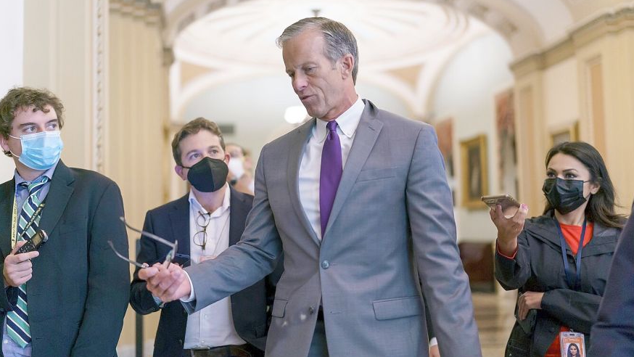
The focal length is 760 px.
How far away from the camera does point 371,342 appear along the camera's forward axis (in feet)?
7.34

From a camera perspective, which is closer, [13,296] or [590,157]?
[13,296]

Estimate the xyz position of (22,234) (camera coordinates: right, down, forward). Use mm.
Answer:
(-1015, 191, 2630)

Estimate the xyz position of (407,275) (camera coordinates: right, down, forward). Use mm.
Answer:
(273, 293, 2303)

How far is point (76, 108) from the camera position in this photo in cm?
446

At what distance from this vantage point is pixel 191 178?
306 centimetres

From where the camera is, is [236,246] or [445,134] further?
[445,134]

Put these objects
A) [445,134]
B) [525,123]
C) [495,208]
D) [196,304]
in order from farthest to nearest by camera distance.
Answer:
[445,134] > [525,123] > [495,208] > [196,304]

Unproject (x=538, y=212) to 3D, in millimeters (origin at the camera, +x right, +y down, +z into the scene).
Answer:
(3296, 512, 11320)

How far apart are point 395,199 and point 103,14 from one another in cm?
320

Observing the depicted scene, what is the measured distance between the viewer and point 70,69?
14.5 feet

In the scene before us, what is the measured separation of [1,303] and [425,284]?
1376 millimetres

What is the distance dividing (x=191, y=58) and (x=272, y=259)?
1560 cm

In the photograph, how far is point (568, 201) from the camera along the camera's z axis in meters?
3.28

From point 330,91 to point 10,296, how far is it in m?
1.26

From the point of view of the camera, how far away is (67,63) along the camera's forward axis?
4.43m

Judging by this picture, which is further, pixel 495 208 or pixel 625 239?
pixel 495 208

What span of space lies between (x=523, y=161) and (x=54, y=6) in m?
9.20

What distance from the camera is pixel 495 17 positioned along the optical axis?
40.0 ft

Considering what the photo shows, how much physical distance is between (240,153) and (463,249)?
34.1ft

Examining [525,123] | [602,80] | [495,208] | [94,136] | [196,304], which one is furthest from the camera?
[525,123]

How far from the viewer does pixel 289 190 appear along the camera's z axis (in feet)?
7.94

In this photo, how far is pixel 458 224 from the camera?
16817 millimetres
